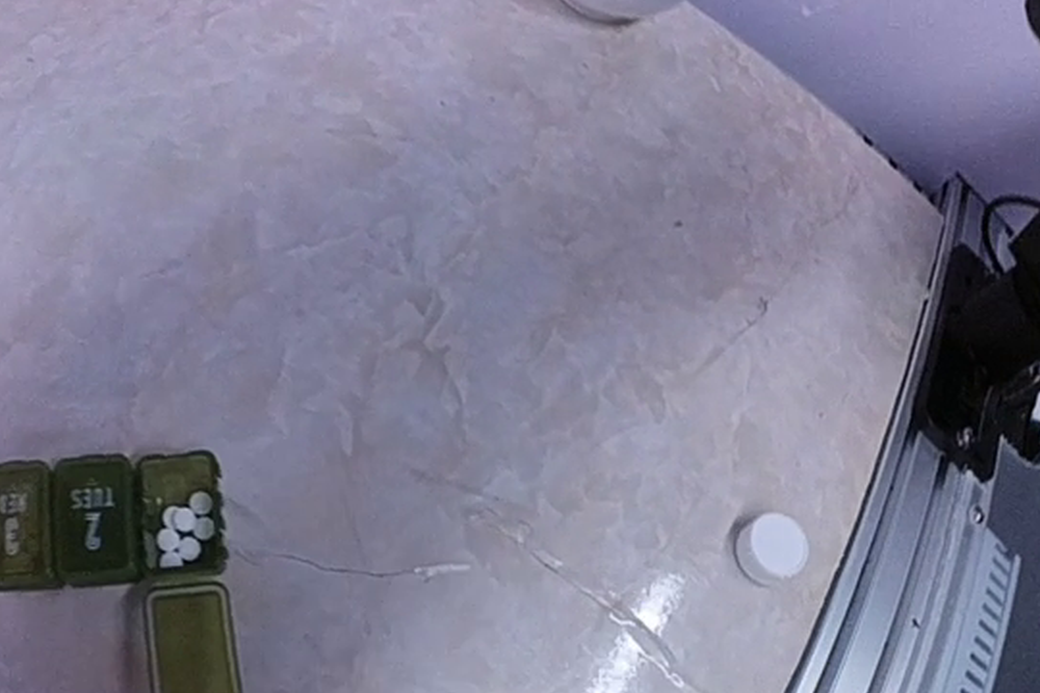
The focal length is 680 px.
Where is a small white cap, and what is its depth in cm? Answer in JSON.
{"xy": [771, 545], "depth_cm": 28.6}
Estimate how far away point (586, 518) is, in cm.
26.4
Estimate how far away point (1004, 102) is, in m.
0.451
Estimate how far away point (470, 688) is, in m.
0.223
